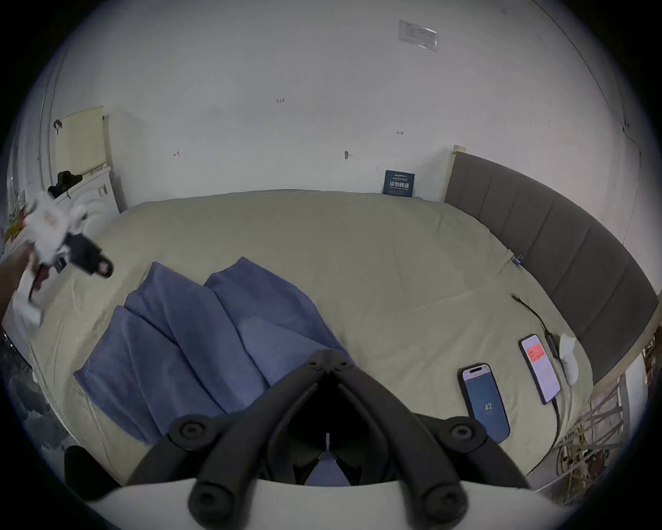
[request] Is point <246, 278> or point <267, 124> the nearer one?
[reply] Point <246, 278>
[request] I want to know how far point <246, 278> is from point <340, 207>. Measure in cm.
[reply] 49.3 cm
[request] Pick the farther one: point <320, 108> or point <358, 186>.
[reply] Point <358, 186>
